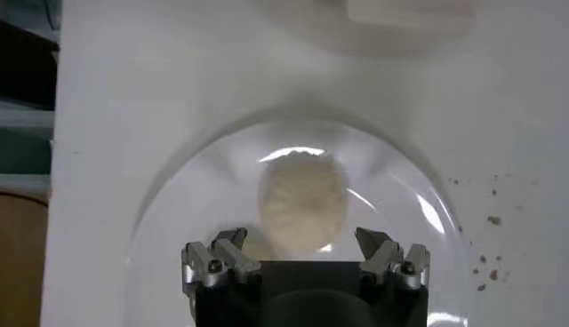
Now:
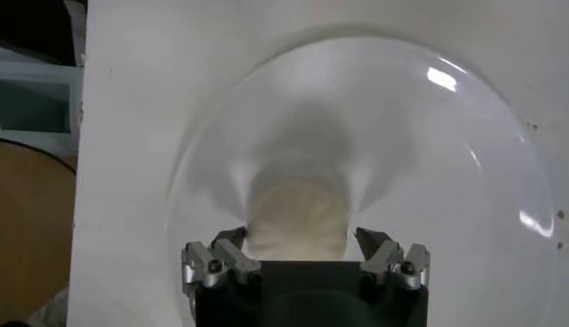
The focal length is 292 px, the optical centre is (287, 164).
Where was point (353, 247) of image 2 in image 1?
hidden
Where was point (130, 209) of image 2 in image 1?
[92, 273]
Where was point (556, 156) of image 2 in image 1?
[473, 206]
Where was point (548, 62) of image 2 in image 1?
[460, 123]
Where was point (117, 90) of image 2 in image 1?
[80, 168]
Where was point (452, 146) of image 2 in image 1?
[377, 203]
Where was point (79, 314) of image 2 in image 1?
out of view
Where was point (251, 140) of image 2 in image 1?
[196, 209]
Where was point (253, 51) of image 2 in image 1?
[199, 129]
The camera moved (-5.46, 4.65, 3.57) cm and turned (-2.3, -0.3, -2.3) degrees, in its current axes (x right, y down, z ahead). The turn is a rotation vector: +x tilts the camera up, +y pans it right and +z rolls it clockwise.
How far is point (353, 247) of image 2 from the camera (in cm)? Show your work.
Match in image 1: hidden, so can't triangulate
Depth ≈ 26.5 cm
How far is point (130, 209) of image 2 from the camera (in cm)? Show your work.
Match in image 1: (92, 273)
Lens distortion: small
Without the rotation = (92, 273) rotated by (2.3, 0.3, 2.3) degrees = (93, 252)
Shift in y = 252 - 209 = 43 px
Pixels from centre = 252 - 164 = 88 px
Depth = (focal length × move down - pixels from centre × move ahead) / shift = (292 × 4.65 - 88 × 3.57) / 43 = (1357.8 - 314.16) / 43 = 1043.64 / 43 = 24.3 cm
